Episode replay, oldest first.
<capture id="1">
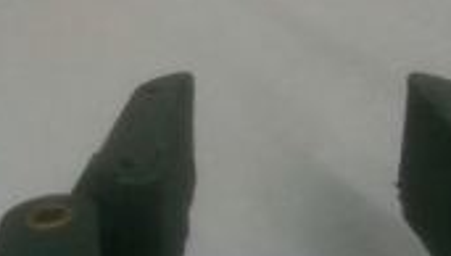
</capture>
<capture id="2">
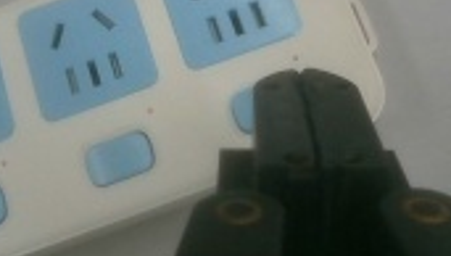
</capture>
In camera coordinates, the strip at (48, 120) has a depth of 6.2 inches.
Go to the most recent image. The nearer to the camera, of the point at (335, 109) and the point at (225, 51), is the point at (335, 109).
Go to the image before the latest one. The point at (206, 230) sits 5.5 inches from the camera.
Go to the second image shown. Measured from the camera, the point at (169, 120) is 6.1 inches away.
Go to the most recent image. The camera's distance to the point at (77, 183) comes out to 6.1 inches.
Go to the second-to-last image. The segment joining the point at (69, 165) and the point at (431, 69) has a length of 3.9 inches.
